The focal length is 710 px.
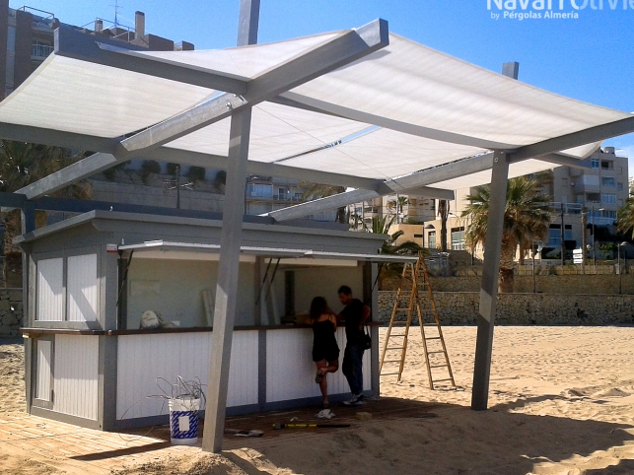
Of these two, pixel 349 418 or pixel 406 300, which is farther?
pixel 406 300

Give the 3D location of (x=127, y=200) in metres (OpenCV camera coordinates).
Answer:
(-10.16, -1.99, 38.60)

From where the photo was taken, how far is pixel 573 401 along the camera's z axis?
11425mm

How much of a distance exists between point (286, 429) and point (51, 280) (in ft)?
13.0

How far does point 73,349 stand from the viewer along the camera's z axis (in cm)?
905

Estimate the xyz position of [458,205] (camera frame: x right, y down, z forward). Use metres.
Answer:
(13.46, -3.04, 67.06)

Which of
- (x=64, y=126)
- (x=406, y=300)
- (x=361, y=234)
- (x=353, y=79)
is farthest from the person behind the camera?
(x=406, y=300)

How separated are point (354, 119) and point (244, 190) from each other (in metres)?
1.66

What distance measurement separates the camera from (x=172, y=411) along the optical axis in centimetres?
731

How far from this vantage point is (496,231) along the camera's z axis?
32.0 ft

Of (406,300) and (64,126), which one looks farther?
(406,300)

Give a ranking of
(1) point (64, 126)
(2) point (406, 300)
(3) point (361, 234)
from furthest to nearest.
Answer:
(2) point (406, 300)
(3) point (361, 234)
(1) point (64, 126)

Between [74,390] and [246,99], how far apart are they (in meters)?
4.59

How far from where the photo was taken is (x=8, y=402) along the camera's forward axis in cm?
1199

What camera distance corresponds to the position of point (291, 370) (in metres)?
9.98

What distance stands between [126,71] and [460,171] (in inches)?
214

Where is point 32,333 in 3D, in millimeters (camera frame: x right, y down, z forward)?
(-3915, 1322, 9910)

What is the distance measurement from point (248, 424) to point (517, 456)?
3113 mm

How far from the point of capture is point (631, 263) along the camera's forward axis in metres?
47.0

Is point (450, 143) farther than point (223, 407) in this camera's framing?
Yes

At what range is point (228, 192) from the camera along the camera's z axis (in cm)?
697

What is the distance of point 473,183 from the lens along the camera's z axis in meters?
11.7

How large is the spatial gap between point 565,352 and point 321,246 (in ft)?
43.3
